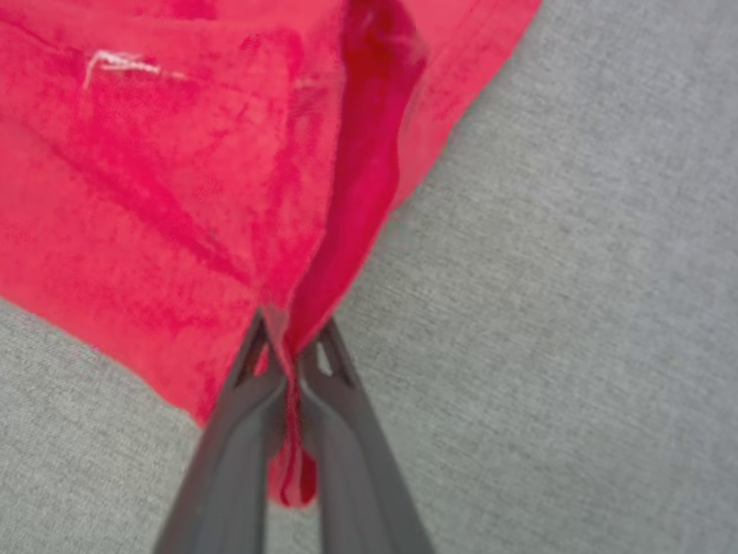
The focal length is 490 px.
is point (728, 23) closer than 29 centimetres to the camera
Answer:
yes
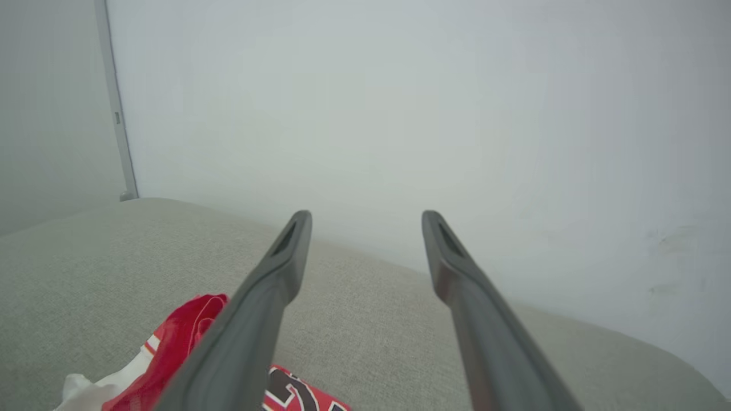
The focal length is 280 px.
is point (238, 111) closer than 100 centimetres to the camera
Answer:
yes
